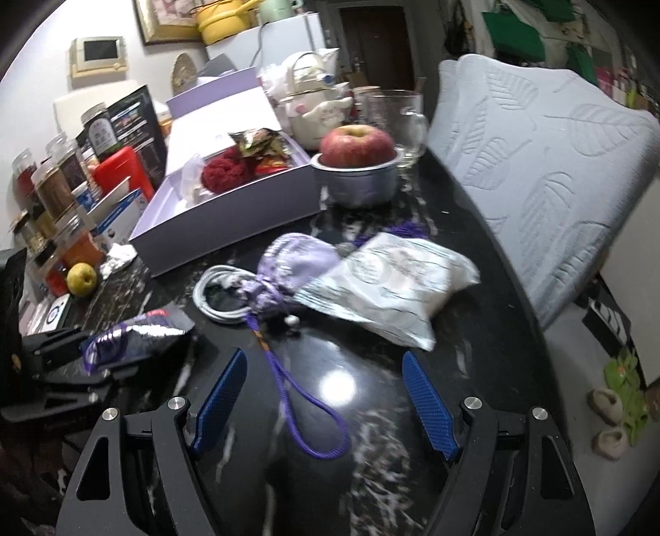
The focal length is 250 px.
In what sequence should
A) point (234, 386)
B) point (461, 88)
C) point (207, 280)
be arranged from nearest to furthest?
1. point (234, 386)
2. point (207, 280)
3. point (461, 88)

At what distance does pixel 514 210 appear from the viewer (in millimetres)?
279

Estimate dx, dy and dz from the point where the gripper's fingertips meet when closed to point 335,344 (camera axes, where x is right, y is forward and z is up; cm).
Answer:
(0.6, 3.5, -0.5)

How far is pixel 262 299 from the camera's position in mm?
163

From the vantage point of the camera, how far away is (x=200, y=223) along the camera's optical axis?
0.782ft

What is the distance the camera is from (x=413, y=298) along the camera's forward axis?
12.6cm

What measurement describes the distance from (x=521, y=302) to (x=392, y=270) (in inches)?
4.52

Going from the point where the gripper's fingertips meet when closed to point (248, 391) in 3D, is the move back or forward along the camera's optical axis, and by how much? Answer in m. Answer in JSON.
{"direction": "forward", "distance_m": 0.020}

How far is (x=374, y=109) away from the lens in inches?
10.54

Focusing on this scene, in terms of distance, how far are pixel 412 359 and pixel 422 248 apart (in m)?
0.087

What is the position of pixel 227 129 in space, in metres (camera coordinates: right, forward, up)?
(-0.183, 0.395, 0.289)

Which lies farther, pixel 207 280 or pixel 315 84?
pixel 315 84

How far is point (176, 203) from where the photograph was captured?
0.381m

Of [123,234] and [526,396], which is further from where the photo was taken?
[123,234]

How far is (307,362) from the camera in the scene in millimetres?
158

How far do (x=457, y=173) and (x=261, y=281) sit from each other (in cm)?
44.1

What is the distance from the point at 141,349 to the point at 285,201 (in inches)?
7.71

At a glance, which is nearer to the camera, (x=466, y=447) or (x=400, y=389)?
(x=466, y=447)

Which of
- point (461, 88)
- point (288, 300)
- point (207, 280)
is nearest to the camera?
point (288, 300)

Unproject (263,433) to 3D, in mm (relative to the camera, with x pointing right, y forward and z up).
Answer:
(-36, 129, -91)

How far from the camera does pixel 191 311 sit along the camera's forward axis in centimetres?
20.8

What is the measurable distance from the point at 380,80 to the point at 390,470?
13.196 feet

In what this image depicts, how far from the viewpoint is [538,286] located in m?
0.236

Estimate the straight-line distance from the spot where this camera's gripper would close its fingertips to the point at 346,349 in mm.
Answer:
34

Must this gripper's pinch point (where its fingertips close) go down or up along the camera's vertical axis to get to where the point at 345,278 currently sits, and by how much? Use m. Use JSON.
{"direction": "up", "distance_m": 0.038}

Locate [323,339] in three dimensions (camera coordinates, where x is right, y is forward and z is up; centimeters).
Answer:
(-0.1, 16.8, -3.9)

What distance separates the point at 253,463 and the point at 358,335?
0.350ft
